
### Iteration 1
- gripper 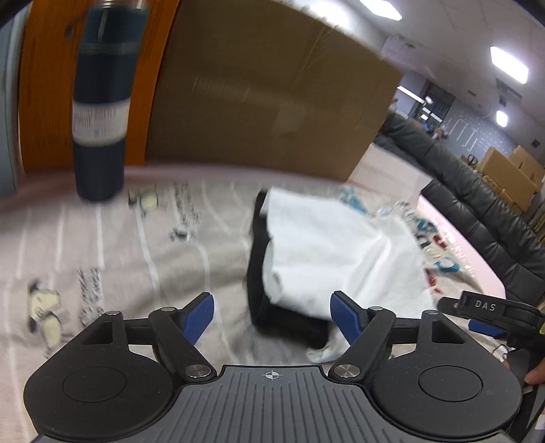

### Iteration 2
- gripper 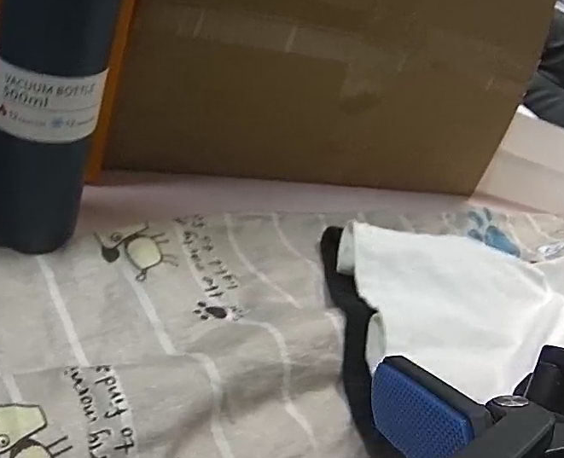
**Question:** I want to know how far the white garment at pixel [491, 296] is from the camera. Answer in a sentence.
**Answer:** That's 17 in.

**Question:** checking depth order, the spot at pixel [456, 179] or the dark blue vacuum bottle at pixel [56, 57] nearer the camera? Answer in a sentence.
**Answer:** The dark blue vacuum bottle at pixel [56, 57] is the nearer one.

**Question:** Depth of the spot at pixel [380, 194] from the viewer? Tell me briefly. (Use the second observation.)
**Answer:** Approximately 24 in.

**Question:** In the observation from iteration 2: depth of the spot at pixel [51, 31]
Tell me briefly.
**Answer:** 12 in.

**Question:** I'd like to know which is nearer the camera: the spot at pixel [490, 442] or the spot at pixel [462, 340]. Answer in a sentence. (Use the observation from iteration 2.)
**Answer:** The spot at pixel [490, 442] sits closer.

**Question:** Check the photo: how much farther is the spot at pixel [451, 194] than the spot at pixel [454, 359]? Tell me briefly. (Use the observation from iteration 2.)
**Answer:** 12 in behind.

